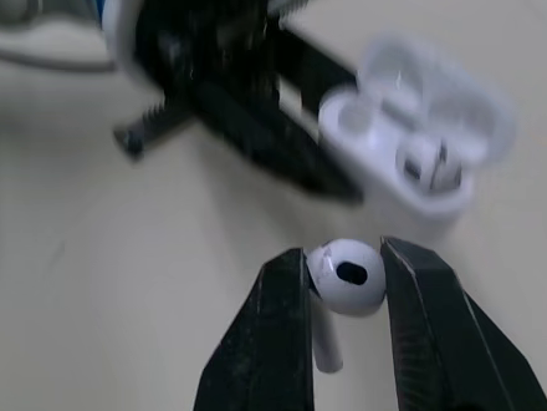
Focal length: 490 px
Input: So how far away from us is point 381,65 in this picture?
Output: About 16.6 cm
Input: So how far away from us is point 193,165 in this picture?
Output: About 27.6 cm
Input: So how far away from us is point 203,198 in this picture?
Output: About 26.6 cm
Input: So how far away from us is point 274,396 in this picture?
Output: About 6.1 cm
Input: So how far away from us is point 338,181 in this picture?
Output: About 15.4 cm
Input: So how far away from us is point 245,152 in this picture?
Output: About 17.0 cm
